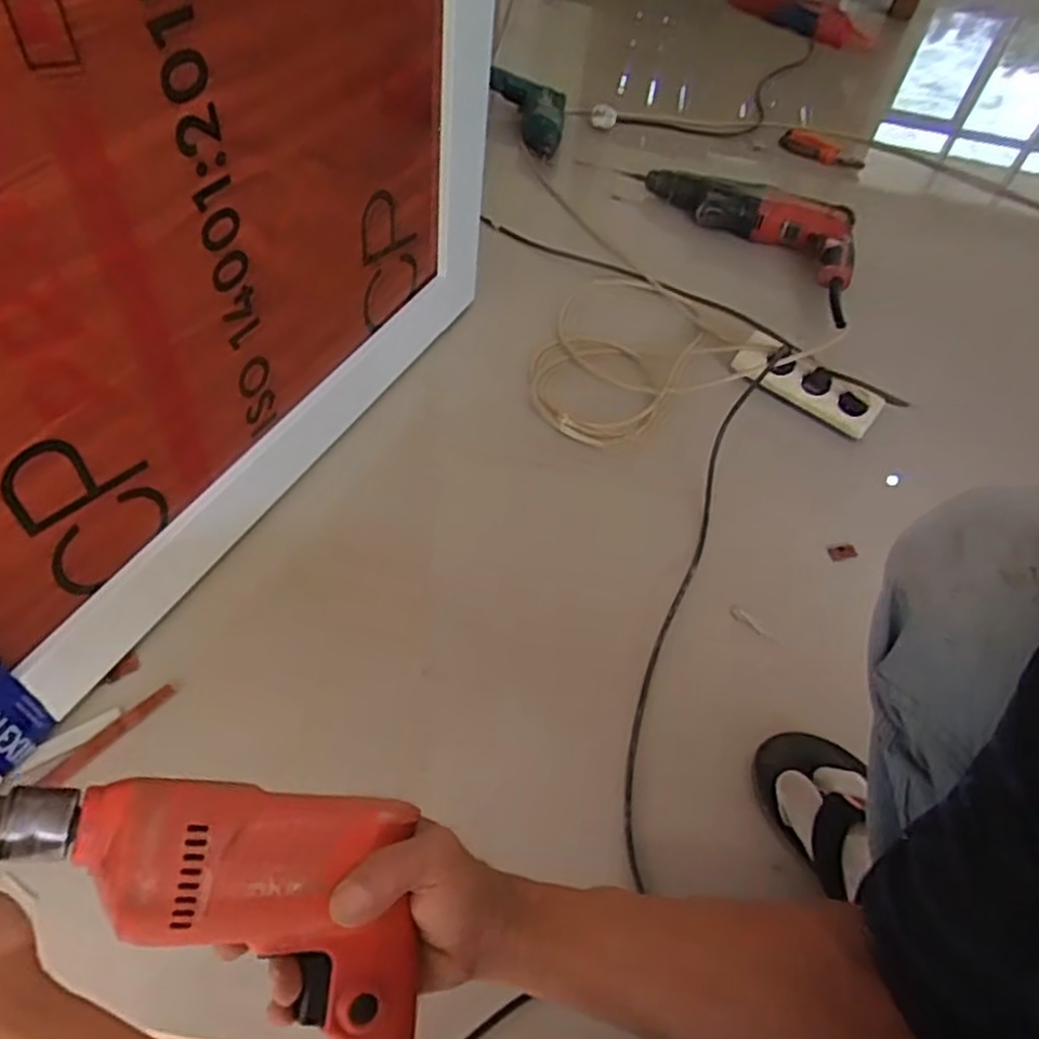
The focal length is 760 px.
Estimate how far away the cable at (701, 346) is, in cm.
99.4
